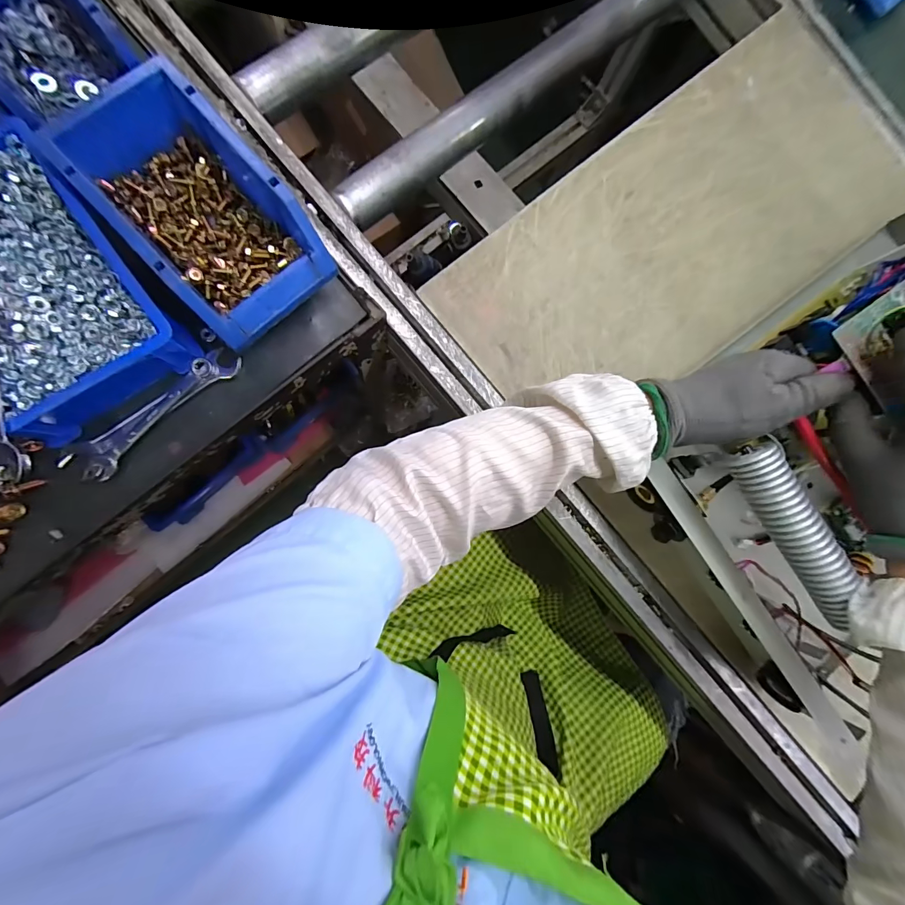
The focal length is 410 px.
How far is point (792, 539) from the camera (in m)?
0.265
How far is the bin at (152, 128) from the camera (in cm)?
33.2
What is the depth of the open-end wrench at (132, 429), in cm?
34.3
